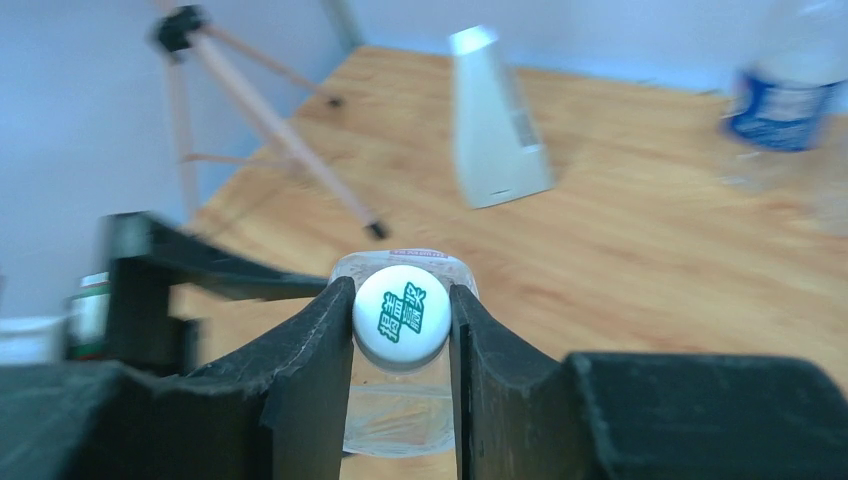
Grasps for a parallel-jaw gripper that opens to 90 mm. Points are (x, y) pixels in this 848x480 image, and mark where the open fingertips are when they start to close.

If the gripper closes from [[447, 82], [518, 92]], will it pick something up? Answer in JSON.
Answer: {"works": false, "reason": "slips"}

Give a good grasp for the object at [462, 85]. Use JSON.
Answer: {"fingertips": [[438, 71], [525, 55]]}

